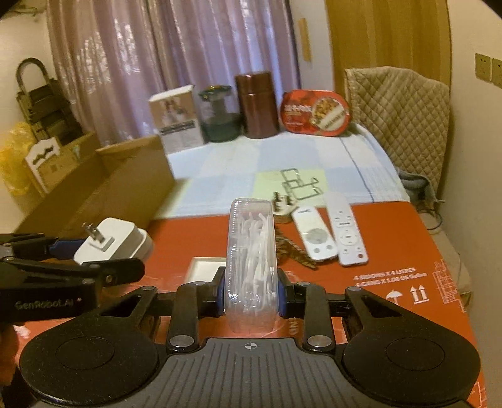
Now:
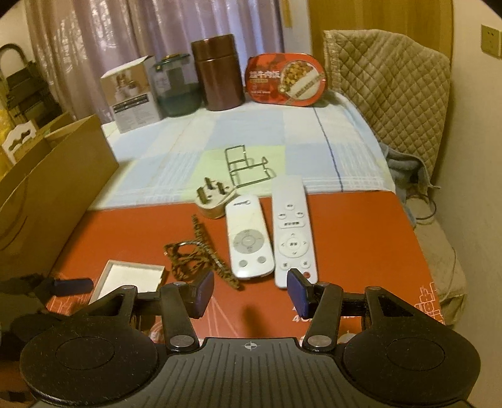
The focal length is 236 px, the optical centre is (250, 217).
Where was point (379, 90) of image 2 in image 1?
[390, 120]
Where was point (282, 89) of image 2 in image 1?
[313, 122]
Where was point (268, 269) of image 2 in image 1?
[335, 253]
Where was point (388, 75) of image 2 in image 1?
[398, 106]
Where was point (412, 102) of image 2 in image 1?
[418, 129]
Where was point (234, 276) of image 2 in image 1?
[312, 259]
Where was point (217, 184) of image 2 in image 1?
[284, 197]
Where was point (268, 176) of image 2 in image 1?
[317, 193]
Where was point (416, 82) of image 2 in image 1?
[421, 111]
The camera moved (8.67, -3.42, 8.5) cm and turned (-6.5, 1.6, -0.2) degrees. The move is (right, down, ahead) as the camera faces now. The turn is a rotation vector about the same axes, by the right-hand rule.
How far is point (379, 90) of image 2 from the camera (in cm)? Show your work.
Match in image 1: (390, 120)
Lens distortion: too large to triangulate
Depth ≈ 49.7 cm
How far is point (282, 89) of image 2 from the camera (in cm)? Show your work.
Match in image 1: (313, 122)
Lens distortion: too large to triangulate
Depth ≈ 49.4 cm
